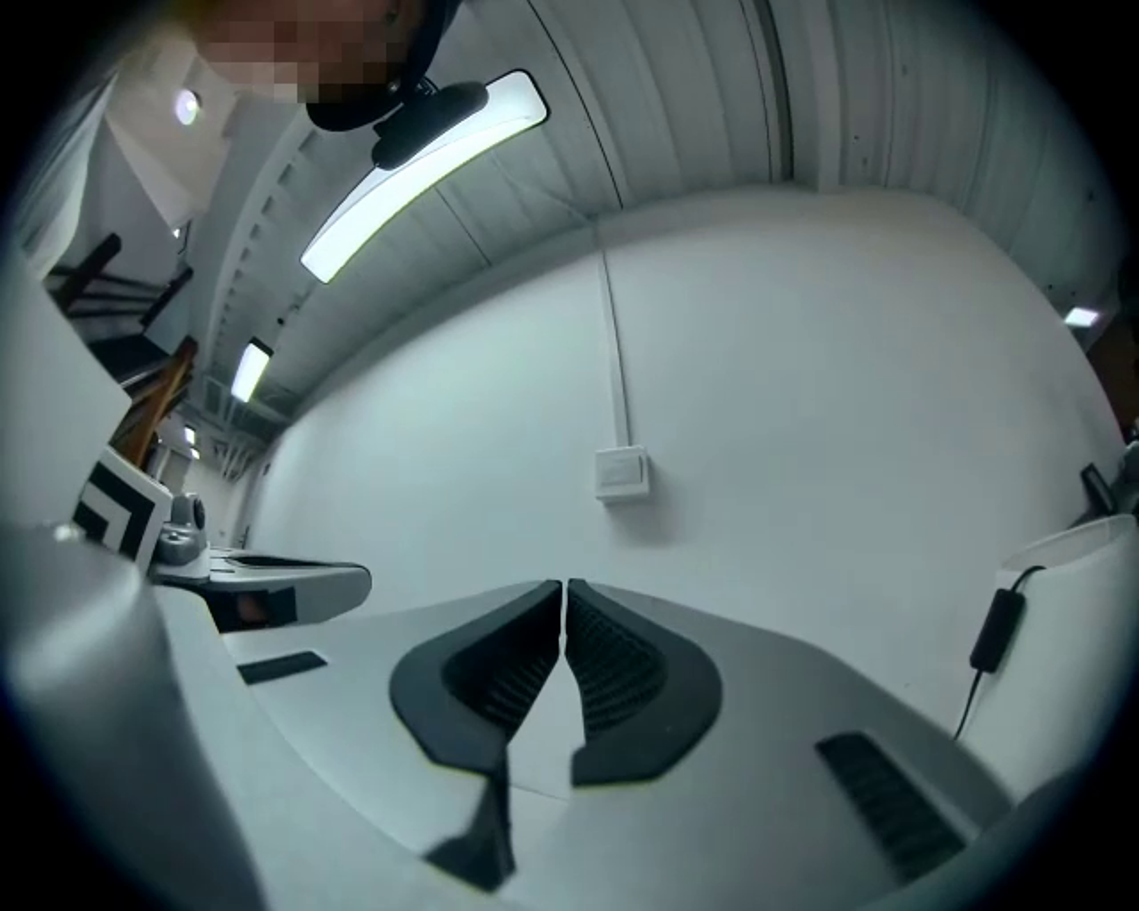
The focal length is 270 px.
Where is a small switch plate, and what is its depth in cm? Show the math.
Position in the image: (623, 470)
Edge pixels: (622, 447), (622, 499)
Size in pixels = 499 − 447 = 52 px
True size ≈ 8.5 cm
Distance = focal length × true size / size in pixels = 270 × 8.5 / 52 = 44.1 cm
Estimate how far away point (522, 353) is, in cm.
72.9
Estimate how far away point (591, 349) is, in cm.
62.4
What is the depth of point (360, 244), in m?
0.73
